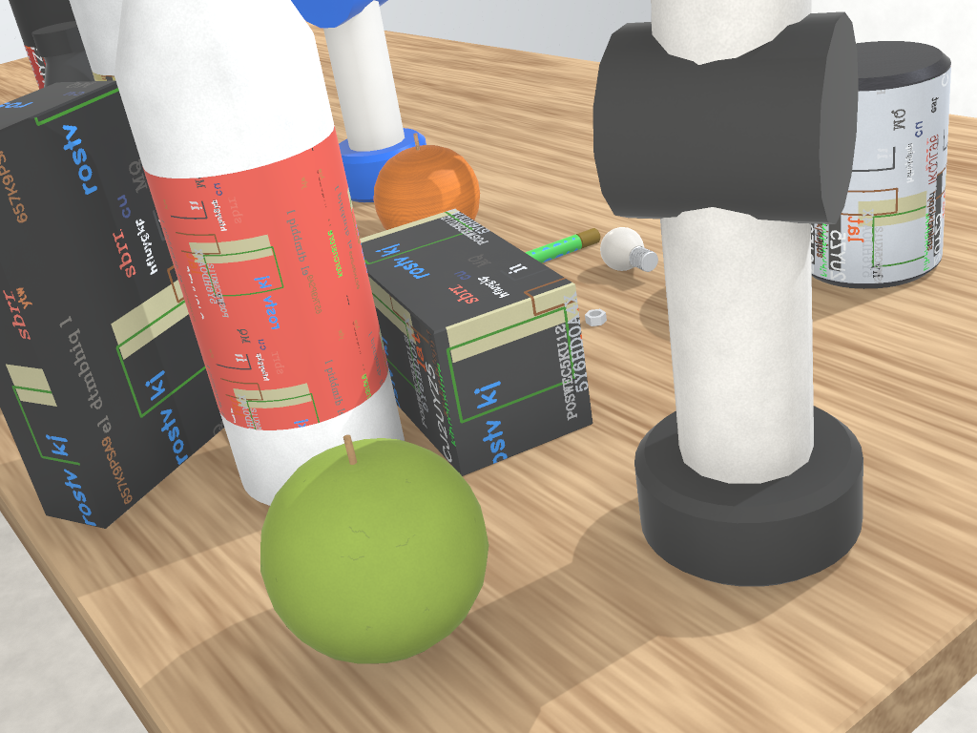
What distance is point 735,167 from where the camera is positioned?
0.322 m

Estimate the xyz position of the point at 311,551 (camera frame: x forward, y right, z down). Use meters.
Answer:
(0.349, -0.056, 0.058)

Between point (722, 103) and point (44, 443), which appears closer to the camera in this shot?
point (722, 103)

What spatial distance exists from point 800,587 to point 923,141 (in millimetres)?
257

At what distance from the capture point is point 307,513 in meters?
0.355

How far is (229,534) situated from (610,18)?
375.7 cm

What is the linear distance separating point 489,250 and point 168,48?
17.6cm

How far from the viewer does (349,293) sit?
0.449 meters

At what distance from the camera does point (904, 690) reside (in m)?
0.348

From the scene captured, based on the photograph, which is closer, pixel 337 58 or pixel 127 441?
pixel 127 441

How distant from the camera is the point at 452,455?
48.0 cm

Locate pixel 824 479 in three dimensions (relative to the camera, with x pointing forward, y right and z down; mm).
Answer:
(381, 115, 39)

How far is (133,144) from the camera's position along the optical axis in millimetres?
478

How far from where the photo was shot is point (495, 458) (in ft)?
1.583

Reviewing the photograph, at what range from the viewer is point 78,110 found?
450mm

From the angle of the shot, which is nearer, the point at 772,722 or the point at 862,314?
the point at 772,722

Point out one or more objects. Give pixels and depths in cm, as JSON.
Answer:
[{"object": "nut", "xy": [595, 317], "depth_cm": 58.1}, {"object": "box", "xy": [91, 310], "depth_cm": 46.6}]

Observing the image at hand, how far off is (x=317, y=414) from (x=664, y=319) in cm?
20.8
